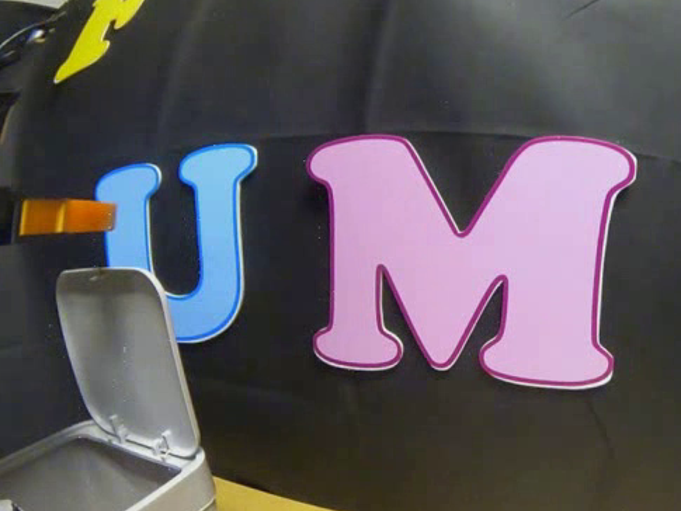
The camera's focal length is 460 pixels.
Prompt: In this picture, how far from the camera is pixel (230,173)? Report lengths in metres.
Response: Approx. 0.567 metres

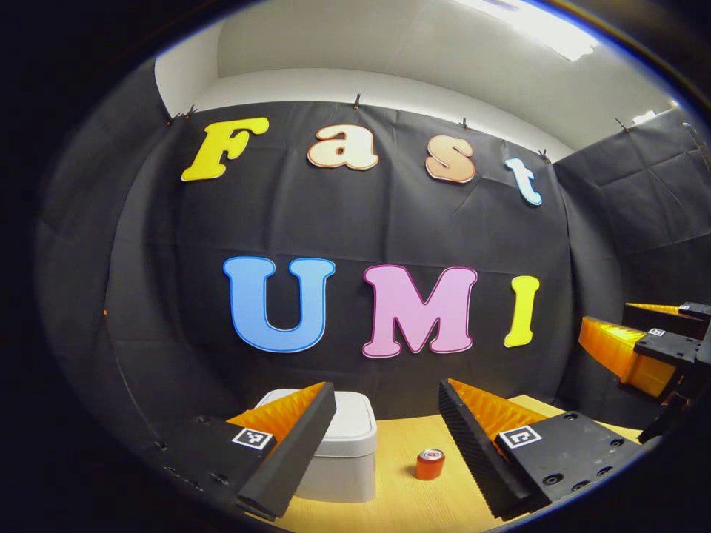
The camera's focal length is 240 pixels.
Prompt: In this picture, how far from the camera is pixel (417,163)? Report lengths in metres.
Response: Approx. 0.730 metres

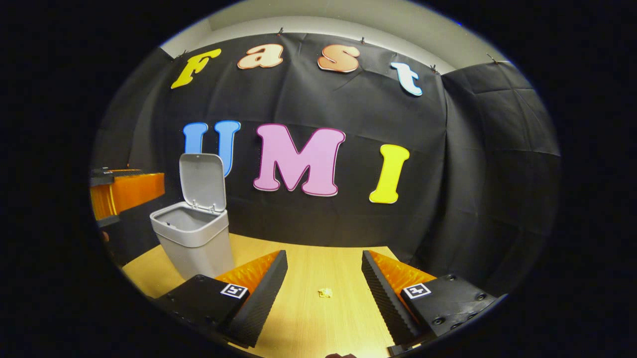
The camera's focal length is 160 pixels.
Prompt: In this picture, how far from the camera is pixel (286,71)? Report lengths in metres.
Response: Approx. 0.580 metres

